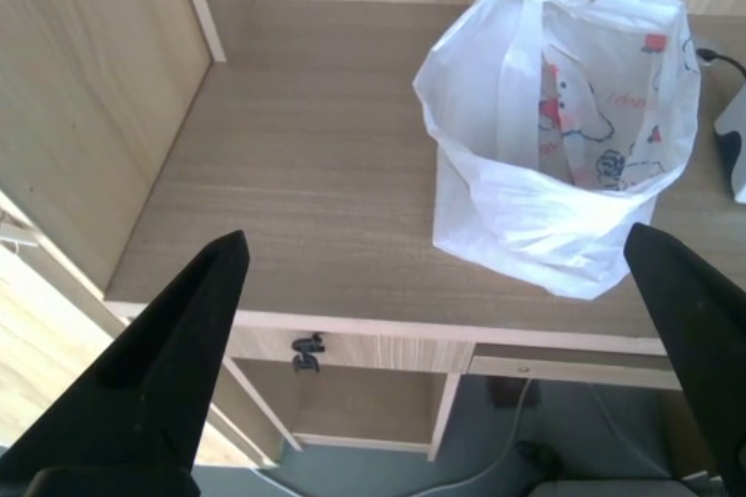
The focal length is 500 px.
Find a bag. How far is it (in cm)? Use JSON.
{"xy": [555, 85], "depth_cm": 50.7}
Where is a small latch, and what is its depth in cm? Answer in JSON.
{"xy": [308, 346], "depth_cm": 42.4}
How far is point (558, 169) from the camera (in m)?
0.466
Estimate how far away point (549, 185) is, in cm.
32.9
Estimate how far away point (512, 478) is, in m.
0.952
